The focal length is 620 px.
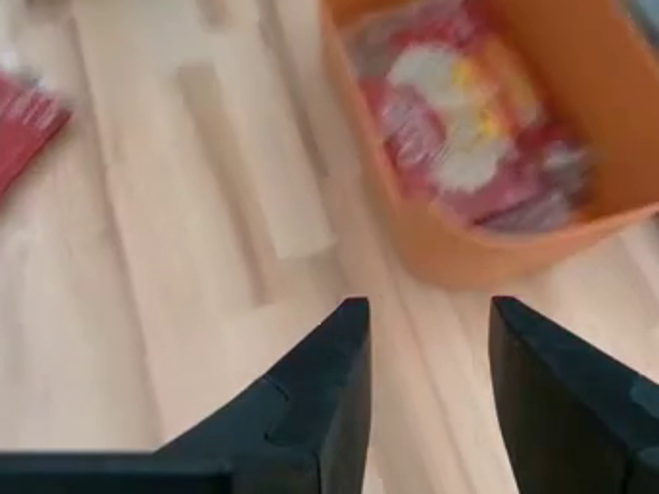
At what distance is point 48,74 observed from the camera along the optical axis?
0.461 metres

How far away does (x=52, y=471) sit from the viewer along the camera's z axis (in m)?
0.036

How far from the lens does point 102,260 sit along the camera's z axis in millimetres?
409

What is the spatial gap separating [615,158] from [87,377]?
1.209ft

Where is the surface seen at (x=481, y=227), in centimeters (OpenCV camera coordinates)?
(9.7, -1.2, 38.9)

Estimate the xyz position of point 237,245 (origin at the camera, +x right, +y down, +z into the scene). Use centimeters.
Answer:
(-6.0, -0.2, 42.3)

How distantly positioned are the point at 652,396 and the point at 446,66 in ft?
1.248

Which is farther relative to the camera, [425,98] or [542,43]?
[542,43]

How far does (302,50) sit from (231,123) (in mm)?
91

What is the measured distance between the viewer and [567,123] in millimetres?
440

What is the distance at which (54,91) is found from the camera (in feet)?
1.495

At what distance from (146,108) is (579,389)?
435mm

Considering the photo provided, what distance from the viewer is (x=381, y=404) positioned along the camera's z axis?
1.281 feet

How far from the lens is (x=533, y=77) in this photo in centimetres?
45.6

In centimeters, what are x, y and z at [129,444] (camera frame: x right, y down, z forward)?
(-11.2, 11.1, 36.7)

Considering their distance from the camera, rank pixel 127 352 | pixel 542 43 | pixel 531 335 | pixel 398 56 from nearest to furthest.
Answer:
pixel 531 335 → pixel 127 352 → pixel 398 56 → pixel 542 43

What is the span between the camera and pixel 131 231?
1.373 ft

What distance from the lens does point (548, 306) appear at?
428 mm

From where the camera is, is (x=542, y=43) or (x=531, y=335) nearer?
(x=531, y=335)

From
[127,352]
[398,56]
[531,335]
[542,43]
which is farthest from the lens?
[542,43]

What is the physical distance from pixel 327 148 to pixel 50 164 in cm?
18.9

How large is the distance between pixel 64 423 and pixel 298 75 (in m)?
0.289

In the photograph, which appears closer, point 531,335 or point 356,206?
point 531,335
